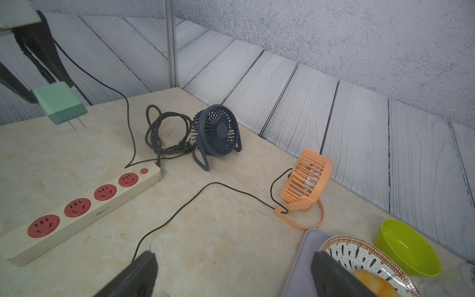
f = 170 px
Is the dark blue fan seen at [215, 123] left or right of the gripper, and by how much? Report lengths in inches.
Left: 2 in
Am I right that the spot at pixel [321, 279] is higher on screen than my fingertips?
No
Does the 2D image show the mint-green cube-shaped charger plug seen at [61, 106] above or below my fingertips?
Above
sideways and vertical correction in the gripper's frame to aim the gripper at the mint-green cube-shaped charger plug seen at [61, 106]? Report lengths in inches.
Left: 10 in and up: 2 in
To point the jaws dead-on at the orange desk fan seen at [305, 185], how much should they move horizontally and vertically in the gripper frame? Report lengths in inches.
Right: 5 in and down: 4 in
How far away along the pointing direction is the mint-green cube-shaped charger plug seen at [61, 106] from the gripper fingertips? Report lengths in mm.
172 mm
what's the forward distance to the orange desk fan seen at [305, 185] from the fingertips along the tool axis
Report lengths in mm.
216 mm
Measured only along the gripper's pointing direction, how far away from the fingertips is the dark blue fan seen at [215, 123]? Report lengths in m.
0.35 m
